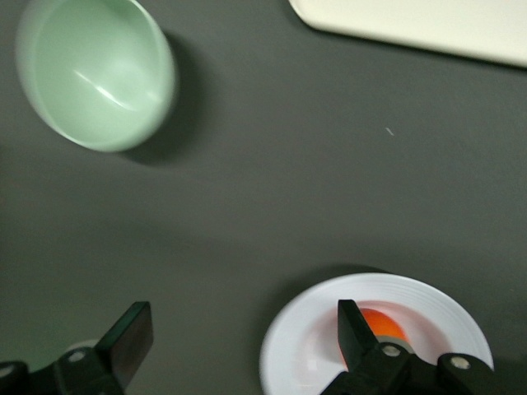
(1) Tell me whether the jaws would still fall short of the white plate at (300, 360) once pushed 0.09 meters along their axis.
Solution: yes
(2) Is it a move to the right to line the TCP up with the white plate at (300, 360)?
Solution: yes
